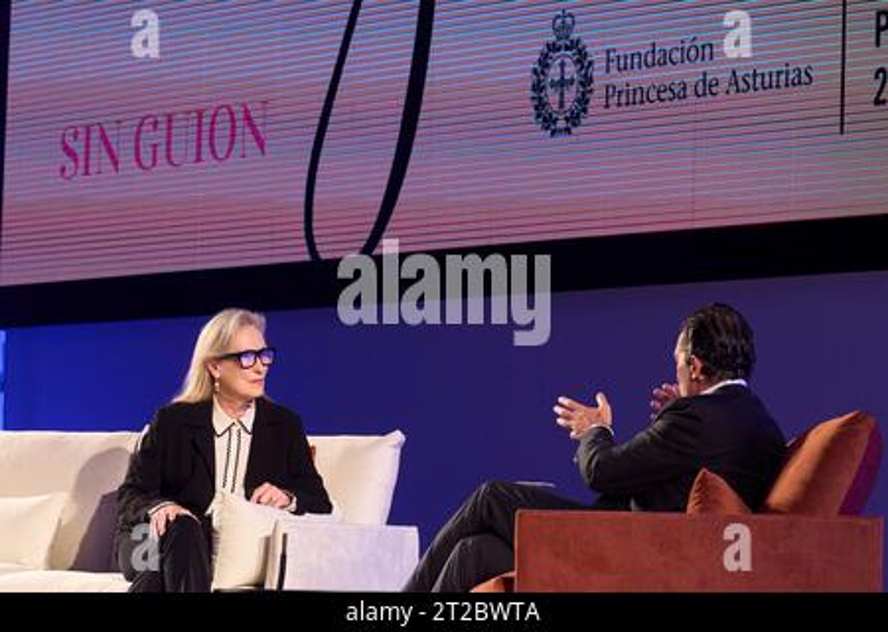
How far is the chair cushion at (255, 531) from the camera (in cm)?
940.4
